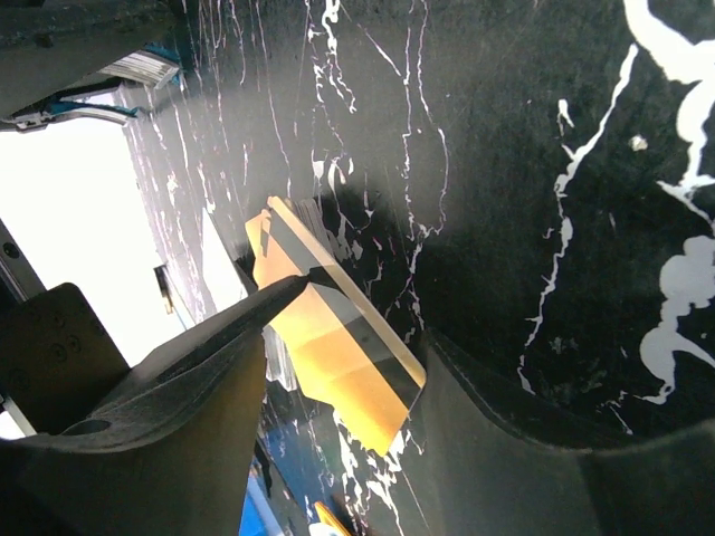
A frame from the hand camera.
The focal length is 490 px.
Out of the point at [373, 250] and the point at [105, 316], which is closer in?
=> Closer: the point at [373, 250]
What's the z-distance of the point at [439, 462] from the camera?
=> That's 11.5 centimeters.
Would you say the point at [296, 426] is behind the point at [194, 386], depth-wise, from the camera's view? (Y/N)
=> Y
